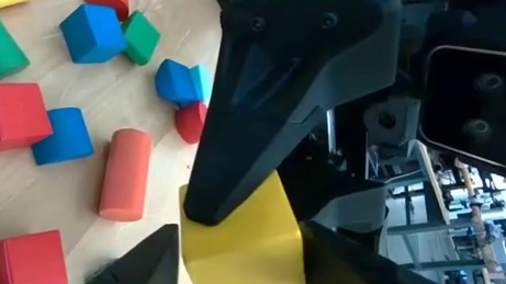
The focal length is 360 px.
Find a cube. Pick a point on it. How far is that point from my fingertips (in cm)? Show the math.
Where the fingertips would meet: pixel (235, 235), depth: about 10.9 cm
Cube: pixel (243, 249), depth: about 9.1 cm
Forward = object depth - fingertip depth = 9.1 - 10.9 = -1.8 cm
Right of the fingertips: about 0.0 cm
Down from the fingertips: about 0.1 cm
Straight-line distance = sqrt(forward^2 + right^2 + down^2) = sqrt((-1.8)^2 + 0.0^2 + 0.1^2) = 1.8 cm
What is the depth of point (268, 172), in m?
0.101
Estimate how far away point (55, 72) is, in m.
0.242
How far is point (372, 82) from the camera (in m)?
0.110
